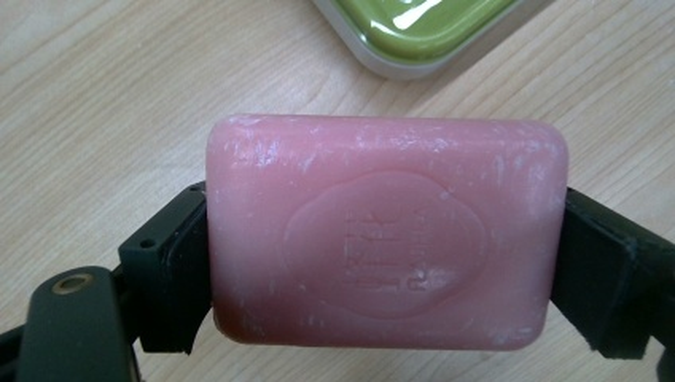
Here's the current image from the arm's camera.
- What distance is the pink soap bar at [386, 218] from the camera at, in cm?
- Somewhere near 7.1cm.
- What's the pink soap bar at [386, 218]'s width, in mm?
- 49mm, roughly.
